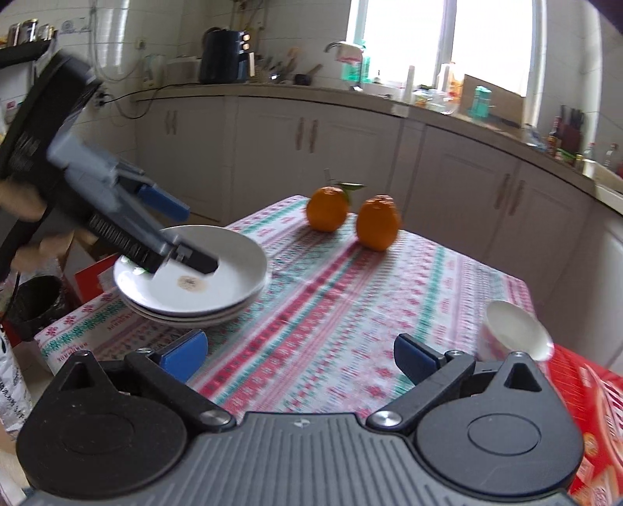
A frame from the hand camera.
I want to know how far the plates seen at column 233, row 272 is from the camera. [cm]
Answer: ~37.7 centimetres.
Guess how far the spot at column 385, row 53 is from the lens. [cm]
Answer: ~125.7 centimetres.
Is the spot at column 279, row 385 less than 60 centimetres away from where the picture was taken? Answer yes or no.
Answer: Yes.
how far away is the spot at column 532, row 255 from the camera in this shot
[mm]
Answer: ~887 millimetres.
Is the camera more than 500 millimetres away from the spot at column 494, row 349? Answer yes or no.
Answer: No.
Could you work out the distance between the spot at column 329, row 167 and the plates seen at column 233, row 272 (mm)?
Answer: ~896 millimetres.
